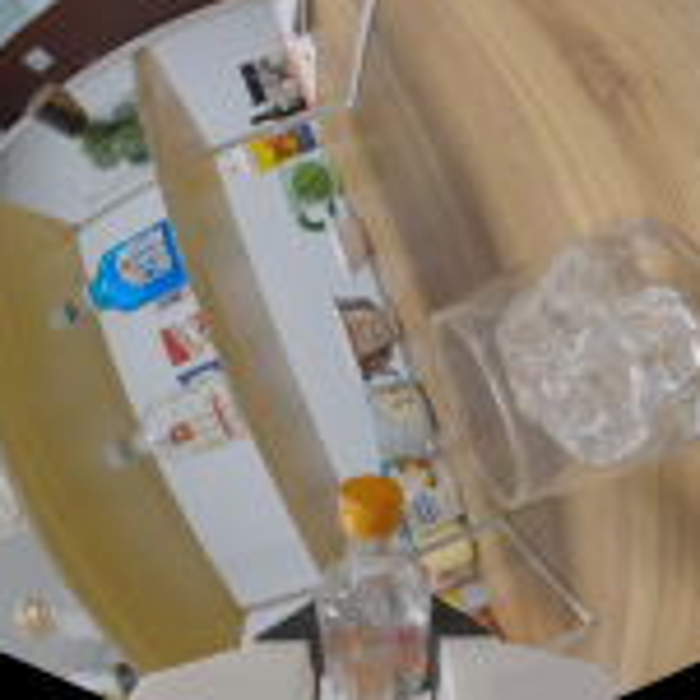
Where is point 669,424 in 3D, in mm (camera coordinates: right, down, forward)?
(87, 17, 83)

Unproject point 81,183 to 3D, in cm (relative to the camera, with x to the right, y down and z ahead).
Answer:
(-15.3, -10.3, 17.9)

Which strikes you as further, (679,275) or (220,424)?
(220,424)

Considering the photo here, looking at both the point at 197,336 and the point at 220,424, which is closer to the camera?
the point at 220,424

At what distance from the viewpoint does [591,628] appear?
8.10 inches

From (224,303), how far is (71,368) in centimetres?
20.4

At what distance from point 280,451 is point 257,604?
0.328 m

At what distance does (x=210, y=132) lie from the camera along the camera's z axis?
6.340ft

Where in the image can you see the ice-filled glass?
(591, 359)

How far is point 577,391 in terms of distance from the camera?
0.284 feet

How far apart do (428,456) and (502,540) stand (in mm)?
212

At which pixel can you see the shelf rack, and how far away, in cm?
(220, 289), 18.5 cm

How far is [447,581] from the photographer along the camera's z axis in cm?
63.1

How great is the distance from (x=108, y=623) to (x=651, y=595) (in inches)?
13.04

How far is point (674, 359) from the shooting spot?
81 mm

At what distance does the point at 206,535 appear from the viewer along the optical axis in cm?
207.1

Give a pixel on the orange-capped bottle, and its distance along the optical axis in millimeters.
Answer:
(373, 604), 88 millimeters

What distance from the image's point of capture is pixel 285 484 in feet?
0.601

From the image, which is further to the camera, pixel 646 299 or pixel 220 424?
pixel 220 424

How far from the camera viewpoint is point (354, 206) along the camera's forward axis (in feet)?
1.932
